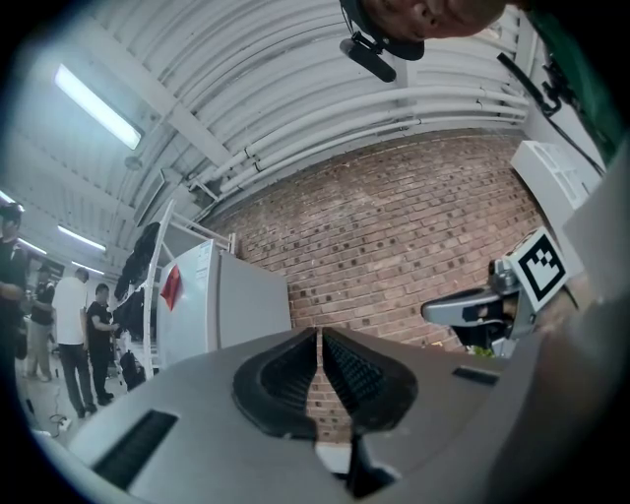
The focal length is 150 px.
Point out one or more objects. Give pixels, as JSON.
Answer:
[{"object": "white ribbed ceiling", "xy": [295, 59]}]

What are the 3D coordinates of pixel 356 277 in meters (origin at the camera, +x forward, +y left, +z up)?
(0.858, -0.238, -0.145)

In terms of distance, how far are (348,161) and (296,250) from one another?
0.912 metres

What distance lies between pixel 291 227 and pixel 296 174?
2.010 feet

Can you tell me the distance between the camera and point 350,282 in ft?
2.824

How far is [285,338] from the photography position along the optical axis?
8.4 cm

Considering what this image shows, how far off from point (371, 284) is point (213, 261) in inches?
30.70

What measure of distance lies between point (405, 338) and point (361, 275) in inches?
16.84

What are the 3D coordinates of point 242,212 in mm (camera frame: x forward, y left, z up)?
(1468, 797, 438)

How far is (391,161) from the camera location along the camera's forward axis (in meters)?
1.034

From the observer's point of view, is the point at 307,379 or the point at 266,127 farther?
the point at 266,127

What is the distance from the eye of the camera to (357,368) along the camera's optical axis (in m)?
0.065

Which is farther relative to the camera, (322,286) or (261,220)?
(261,220)

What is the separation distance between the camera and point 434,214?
0.798 metres

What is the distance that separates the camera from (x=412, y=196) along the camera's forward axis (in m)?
0.884

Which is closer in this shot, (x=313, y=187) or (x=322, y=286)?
(x=322, y=286)

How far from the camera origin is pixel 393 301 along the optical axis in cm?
74.2

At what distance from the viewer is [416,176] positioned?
3.007 ft
